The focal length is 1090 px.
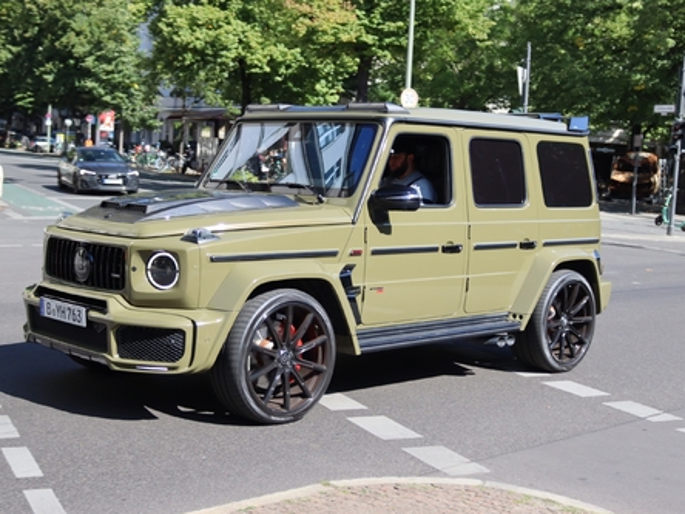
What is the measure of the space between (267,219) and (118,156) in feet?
101

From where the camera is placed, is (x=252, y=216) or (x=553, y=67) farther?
(x=553, y=67)

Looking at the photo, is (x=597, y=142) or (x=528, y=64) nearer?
(x=528, y=64)

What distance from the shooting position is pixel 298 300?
6.54m

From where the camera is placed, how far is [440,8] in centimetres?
3486

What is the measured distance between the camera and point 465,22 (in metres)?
35.6

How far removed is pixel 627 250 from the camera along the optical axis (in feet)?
77.6

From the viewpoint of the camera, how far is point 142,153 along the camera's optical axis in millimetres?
63951

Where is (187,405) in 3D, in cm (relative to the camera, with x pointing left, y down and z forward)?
(100, 96, 707)

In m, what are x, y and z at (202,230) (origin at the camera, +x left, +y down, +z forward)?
(0.80, -0.15, 6.24)

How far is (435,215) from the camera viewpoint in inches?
298

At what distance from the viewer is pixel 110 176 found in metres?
34.8

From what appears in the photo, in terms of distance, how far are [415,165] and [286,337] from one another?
168cm

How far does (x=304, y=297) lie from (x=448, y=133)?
1.84 meters

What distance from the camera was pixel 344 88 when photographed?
182ft

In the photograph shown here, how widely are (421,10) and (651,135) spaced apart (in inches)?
676

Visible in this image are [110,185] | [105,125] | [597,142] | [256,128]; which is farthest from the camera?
[105,125]

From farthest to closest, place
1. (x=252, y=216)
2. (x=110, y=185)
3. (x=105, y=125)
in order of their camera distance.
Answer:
(x=105, y=125) → (x=110, y=185) → (x=252, y=216)

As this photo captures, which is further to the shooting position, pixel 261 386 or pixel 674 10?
pixel 674 10

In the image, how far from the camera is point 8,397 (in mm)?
7078

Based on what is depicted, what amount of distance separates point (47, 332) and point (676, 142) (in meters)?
26.0

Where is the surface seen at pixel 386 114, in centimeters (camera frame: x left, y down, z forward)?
(-29, -94, 723)

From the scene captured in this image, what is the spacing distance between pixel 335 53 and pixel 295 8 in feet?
8.65
